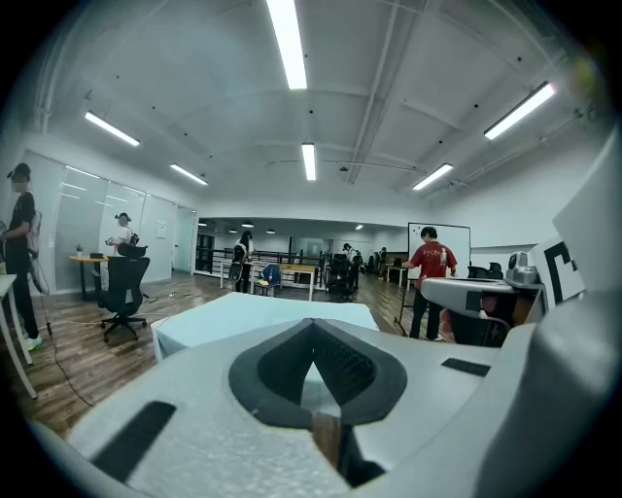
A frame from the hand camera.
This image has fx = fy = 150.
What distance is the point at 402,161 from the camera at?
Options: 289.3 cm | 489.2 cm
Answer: 289.3 cm
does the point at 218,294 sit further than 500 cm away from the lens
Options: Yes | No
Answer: No
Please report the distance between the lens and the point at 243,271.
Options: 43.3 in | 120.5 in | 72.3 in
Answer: 120.5 in
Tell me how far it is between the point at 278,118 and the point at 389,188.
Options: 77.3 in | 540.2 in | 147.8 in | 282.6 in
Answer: 147.8 in
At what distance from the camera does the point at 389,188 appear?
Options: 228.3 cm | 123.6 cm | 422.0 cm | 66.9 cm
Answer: 422.0 cm
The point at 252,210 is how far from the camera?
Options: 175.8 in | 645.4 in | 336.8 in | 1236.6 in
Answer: 175.8 in
